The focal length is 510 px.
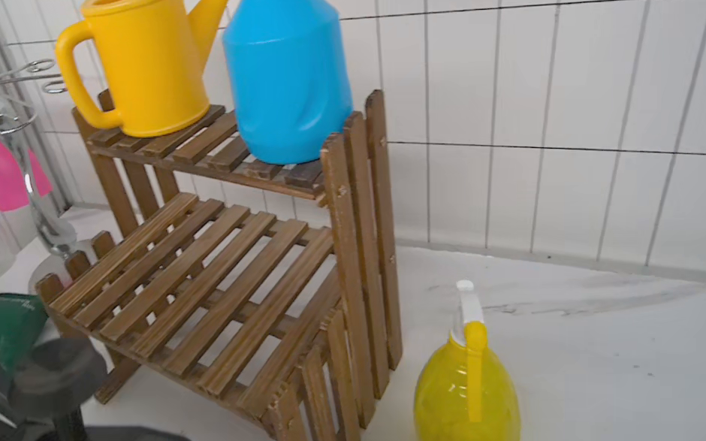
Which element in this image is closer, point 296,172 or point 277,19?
point 277,19

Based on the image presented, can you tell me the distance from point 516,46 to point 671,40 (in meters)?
0.14

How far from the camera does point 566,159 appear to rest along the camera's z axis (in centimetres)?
65.4

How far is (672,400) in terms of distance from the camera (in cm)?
53.2

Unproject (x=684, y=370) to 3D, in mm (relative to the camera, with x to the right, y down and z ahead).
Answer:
(319, 136, 556)

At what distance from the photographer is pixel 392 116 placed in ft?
2.25

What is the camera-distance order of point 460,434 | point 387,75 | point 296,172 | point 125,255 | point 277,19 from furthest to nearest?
point 387,75 → point 125,255 → point 460,434 → point 296,172 → point 277,19

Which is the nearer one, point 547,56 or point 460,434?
point 460,434

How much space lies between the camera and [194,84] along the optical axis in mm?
474

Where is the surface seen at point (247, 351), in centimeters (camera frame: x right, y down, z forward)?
(-9.0, 10.0, 41.3)

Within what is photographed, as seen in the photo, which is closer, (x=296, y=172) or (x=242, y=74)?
(x=242, y=74)

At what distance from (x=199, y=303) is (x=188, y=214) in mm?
167

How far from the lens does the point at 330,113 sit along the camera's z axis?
0.37 m

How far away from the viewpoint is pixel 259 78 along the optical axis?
0.35m

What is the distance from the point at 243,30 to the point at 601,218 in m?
0.53

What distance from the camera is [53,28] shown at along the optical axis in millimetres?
763

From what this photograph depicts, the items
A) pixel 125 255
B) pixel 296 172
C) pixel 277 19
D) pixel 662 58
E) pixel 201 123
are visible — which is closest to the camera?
pixel 277 19

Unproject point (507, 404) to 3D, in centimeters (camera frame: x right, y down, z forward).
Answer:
(12.1, 13.9, 44.0)

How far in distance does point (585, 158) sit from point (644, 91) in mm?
93

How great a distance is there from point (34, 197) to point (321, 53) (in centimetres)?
52.2

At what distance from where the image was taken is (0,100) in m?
0.58

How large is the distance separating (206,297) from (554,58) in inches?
17.70

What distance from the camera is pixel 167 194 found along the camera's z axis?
0.60m
